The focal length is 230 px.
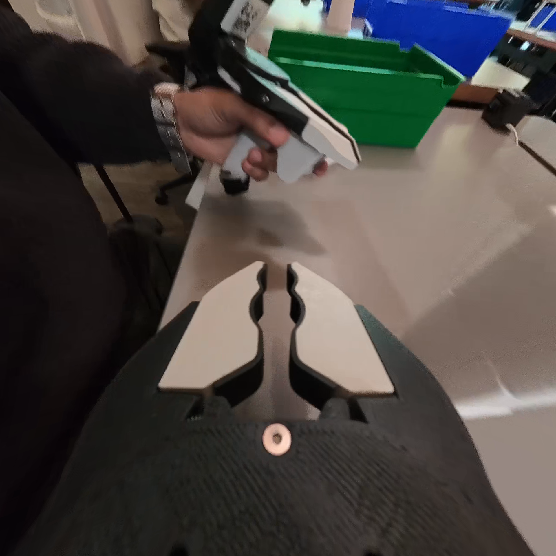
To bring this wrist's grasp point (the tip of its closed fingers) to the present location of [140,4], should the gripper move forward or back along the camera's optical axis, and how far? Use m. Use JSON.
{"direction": "forward", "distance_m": 0.594}

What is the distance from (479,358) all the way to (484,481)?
0.674 feet

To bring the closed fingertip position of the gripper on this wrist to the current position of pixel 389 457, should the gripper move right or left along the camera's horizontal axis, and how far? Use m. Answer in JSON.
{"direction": "right", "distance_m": 0.023}

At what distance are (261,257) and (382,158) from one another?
304 mm

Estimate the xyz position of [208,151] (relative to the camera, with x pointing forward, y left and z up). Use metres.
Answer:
(0.252, 0.075, 0.136)

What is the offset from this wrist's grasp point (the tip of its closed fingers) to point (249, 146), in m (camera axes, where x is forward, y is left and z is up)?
(0.090, 0.028, 0.125)

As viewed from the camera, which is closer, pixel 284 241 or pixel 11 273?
pixel 11 273

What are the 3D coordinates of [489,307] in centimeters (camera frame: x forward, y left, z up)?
(23.5, -21.3, -3.0)

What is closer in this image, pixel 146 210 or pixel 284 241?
pixel 284 241

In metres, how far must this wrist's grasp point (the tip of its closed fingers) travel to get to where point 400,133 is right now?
0.411

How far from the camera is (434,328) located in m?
0.215

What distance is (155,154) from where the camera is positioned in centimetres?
27.0

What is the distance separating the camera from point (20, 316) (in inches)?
6.51

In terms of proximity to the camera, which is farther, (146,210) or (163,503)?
(146,210)

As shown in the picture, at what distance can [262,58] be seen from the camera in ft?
0.719

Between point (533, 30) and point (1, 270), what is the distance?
10.226 feet

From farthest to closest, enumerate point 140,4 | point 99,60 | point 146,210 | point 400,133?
point 146,210 → point 140,4 → point 400,133 → point 99,60

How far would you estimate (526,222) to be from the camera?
32.2 cm

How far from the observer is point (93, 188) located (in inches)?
53.05

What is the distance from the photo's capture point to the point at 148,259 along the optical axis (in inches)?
12.31

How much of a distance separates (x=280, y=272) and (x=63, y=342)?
7.57 inches

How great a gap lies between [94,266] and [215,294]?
0.647ft

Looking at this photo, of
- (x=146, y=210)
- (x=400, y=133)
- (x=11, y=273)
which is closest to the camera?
(x=11, y=273)

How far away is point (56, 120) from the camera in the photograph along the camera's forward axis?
0.241 metres

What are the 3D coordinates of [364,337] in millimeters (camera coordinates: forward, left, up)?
(81, -30, -21)

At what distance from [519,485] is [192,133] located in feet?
1.277

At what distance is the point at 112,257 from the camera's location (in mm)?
254
